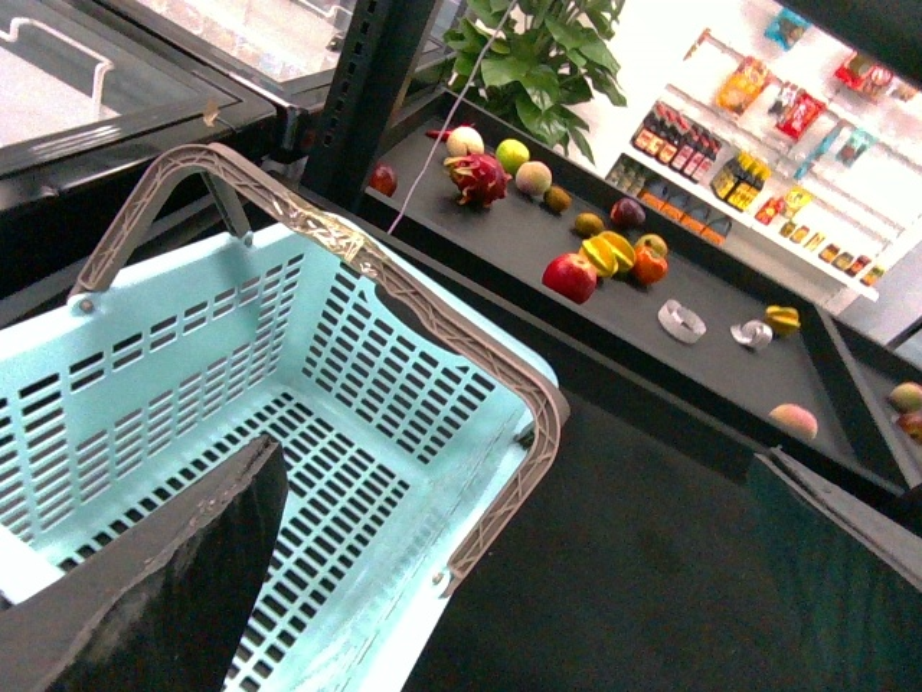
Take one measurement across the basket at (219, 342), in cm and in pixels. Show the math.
Actual size ≈ 28.5 cm
Opposite edges: (43, 316), (450, 592)
Apparent size = √((450 − 43)² + (592 − 316)²) = 492 px
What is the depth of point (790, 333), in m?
1.46
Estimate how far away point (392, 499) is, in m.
0.59
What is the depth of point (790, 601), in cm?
9.0
